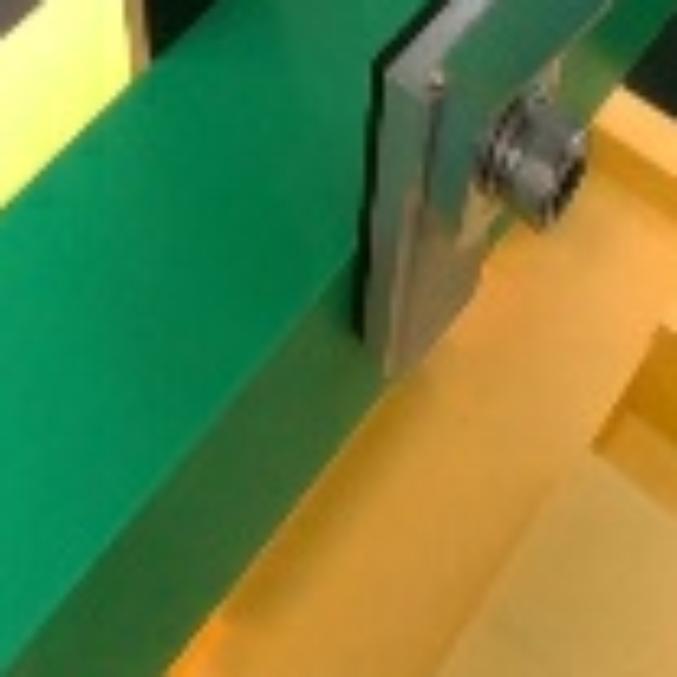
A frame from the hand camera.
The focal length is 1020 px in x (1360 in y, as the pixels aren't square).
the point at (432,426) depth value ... 0.233 m.
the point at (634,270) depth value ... 0.258 m.
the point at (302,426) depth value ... 0.136 m.
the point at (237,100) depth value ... 0.140 m.
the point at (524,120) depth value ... 0.111 m.
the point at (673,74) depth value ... 0.339 m.
